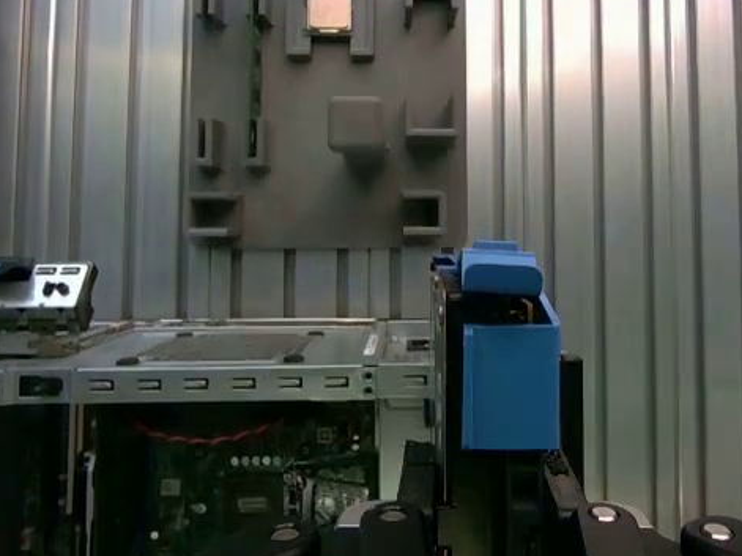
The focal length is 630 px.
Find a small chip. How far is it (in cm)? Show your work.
Position in the image: (325, 8)
Opposite edges: (307, 11), (352, 11)
Apparent size = 352 - 307 = 45 px
Actual size ≈ 3.2 cm
Depth = focal length × actual size / apparent size = 630 × 3.2 / 45 = 44.8 cm
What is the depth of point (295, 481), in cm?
44.0
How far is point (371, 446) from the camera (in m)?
0.444
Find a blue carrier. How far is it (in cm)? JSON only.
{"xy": [506, 374], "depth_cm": 12.8}
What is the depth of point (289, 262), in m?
0.467
